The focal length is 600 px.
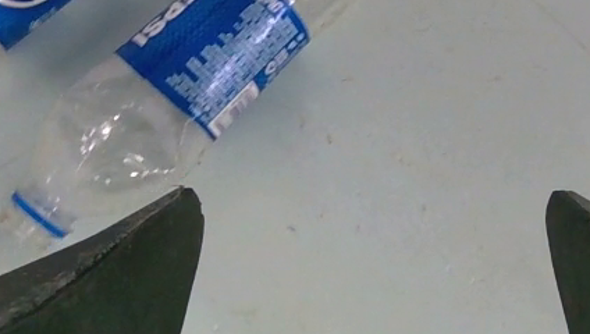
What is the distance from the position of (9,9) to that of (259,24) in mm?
133

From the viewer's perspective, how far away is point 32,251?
0.322m

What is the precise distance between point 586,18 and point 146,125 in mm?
253

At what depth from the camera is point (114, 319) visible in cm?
11.9

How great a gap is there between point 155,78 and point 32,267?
19.3cm

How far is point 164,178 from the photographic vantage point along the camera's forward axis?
0.990 feet

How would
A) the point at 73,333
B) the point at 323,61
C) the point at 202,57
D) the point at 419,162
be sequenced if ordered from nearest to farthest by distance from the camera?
the point at 73,333 < the point at 202,57 < the point at 419,162 < the point at 323,61

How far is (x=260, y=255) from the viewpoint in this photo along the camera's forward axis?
30.8 centimetres

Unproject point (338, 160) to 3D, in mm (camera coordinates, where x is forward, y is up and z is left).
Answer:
(319, 4, -24)

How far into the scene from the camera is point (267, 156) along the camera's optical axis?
1.064 feet

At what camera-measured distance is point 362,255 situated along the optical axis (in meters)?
0.302

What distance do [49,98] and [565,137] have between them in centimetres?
28.6

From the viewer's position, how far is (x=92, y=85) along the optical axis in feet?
0.960

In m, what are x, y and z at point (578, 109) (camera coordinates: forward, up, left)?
(0.313, 0.032, -0.157)

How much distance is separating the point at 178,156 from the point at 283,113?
0.064 meters

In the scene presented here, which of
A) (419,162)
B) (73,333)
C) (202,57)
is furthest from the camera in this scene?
(419,162)

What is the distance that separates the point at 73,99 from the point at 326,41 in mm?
137

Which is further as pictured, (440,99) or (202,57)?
(440,99)

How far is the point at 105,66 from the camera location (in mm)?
296

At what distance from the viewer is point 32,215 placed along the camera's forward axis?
11.19 inches

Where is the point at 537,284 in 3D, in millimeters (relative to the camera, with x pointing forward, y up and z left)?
(287, -59, -121)

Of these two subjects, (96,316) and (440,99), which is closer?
(96,316)

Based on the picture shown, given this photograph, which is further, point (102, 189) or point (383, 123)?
point (383, 123)
